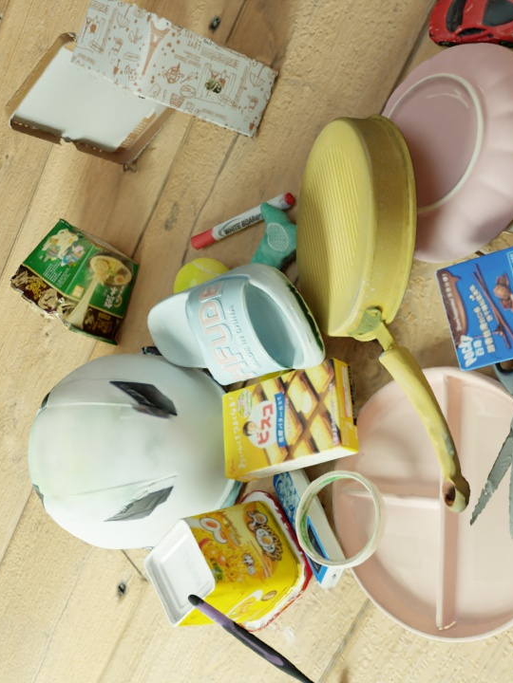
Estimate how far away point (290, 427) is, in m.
0.81
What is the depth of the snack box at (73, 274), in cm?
105.2
